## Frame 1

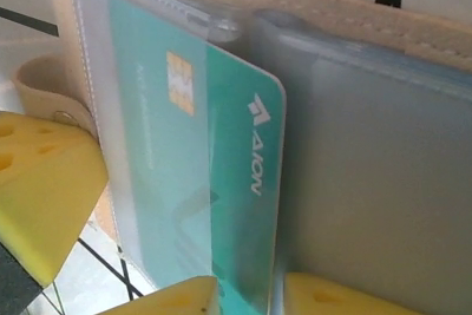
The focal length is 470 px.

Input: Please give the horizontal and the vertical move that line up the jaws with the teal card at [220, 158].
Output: 6 millimetres to the left and 26 millimetres up
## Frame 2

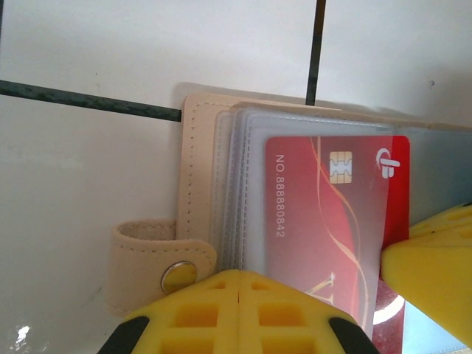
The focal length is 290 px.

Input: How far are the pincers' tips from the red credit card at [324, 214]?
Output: 37 millimetres
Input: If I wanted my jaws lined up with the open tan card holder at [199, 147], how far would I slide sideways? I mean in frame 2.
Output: 13 millimetres to the left
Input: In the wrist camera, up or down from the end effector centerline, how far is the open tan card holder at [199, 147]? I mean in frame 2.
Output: 39 millimetres up
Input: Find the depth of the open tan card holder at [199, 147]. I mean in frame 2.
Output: 96 millimetres
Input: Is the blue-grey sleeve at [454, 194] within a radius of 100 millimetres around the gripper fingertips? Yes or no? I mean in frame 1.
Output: yes
